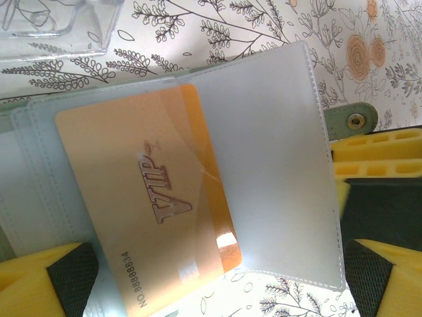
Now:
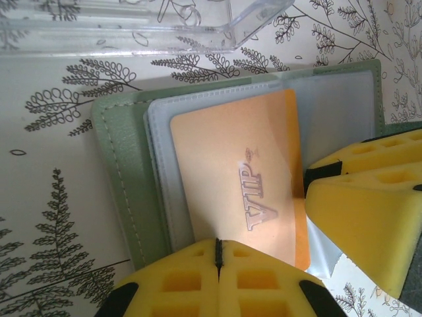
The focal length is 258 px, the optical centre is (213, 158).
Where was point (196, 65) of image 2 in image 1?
[59, 70]
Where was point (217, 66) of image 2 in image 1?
[86, 70]
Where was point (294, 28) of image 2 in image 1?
[178, 26]
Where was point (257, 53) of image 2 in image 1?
[135, 53]
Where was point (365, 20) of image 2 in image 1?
[264, 13]
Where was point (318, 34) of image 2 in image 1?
[209, 29]
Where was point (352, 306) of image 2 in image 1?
[287, 292]
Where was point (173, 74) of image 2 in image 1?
[32, 81]
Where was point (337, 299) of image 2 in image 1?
[267, 287]
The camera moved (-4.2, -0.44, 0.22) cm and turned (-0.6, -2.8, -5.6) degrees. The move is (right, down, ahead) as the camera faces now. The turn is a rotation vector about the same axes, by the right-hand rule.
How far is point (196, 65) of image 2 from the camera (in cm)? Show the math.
Same point in image 1: (59, 70)
Lens distortion: small
With the camera's turn undone = (59, 70) rotated by (0.6, 2.8, 5.6) degrees = (84, 56)
Parallax in x = 84 - 196 = -112 px
Pixels from centre = 84 - 213 = -129 px
Depth = (focal length × move right - pixels from centre × move ahead) / parallax = (258 × (-4.2) - (-129) × 0.22) / (-112) = (-1083.6 - (-28.38)) / (-112) = -1055.22 / (-112) = 9.4 cm
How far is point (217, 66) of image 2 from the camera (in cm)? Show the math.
Same point in image 1: (86, 70)
Lens distortion: small
With the camera's turn undone = (86, 70) rotated by (0.6, 2.8, 5.6) degrees = (110, 58)
Parallax in x = 110 - 217 = -107 px
Pixels from centre = 110 - 213 = -103 px
Depth = (focal length × move right - pixels from centre × move ahead) / parallax = (258 × (-4.2) - (-103) × 0.22) / (-107) = (-1083.6 - (-22.66)) / (-107) = -1060.94 / (-107) = 9.9 cm
